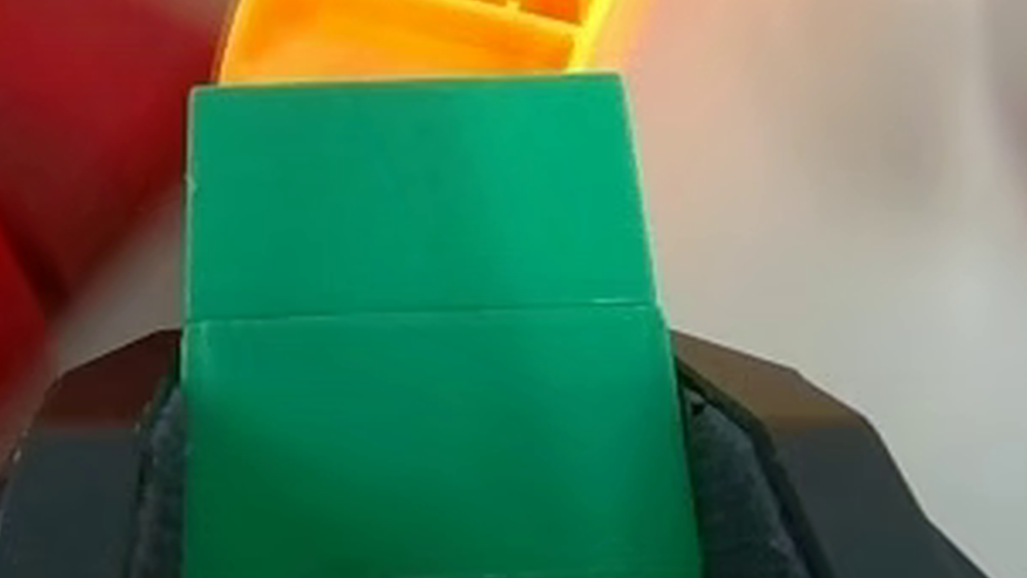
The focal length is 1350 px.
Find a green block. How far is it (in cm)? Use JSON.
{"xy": [443, 195], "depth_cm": 9.4}
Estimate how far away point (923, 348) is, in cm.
13.2
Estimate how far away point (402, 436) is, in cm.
8.5
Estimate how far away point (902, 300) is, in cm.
13.4
